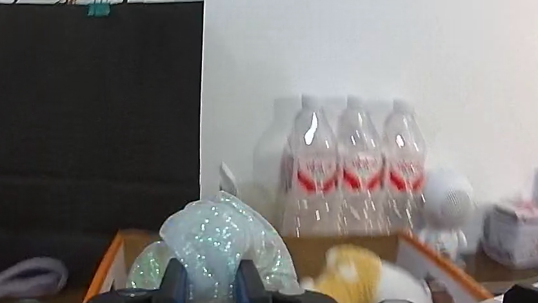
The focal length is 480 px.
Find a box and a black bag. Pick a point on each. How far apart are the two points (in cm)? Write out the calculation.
Box: pixel (457, 292), depth ≈ 40.0 cm
Black bag: pixel (91, 103), depth ≈ 52.3 cm
Gap in the image plane ≈ 41.0 cm
Depth gap = 52.3 - 40.0 = 12.3 cm
Straight-line distance = √(gap in the image plane² + depth gap²) = √(41.0² + 12.3²) = 42.8 cm
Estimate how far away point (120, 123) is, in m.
0.525
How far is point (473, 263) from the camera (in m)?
0.632
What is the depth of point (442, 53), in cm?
63.8
